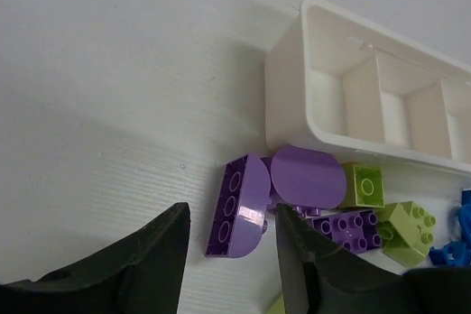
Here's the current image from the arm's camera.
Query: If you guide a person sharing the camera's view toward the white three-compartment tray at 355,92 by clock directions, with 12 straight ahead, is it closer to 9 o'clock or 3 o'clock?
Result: 3 o'clock
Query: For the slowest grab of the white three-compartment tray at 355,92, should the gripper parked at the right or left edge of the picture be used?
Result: left
